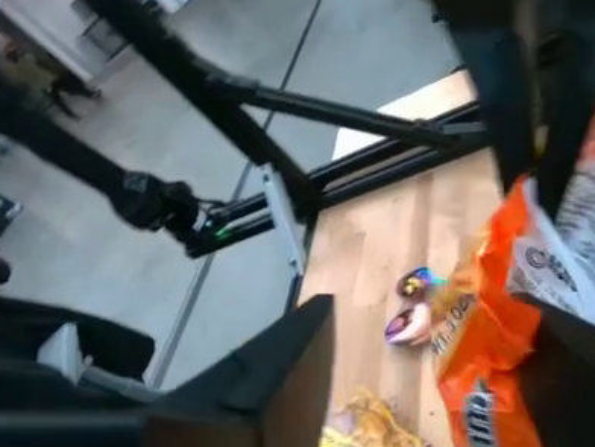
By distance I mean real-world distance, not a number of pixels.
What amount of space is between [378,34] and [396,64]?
501 millimetres

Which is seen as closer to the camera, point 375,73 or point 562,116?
point 562,116

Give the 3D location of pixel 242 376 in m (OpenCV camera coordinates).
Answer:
(-0.007, 0.021, 0.068)

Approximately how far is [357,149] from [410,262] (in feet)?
0.726

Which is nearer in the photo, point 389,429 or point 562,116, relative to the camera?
point 562,116

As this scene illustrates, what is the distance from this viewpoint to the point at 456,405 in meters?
0.099

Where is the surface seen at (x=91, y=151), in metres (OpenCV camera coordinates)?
(-0.288, -0.102, 0.748)

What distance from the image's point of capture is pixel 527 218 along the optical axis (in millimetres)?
111

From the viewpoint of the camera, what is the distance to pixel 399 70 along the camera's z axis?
2.398 meters

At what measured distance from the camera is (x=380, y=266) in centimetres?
55.4

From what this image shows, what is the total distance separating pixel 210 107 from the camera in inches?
23.73

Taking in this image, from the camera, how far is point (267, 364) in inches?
2.82

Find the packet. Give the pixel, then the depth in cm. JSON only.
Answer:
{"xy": [507, 330], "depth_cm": 9.3}

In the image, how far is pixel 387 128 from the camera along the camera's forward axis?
0.570 metres

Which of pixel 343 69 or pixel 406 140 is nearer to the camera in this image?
pixel 406 140

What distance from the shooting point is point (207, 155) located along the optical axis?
3105 millimetres

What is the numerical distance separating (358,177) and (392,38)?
7.508ft
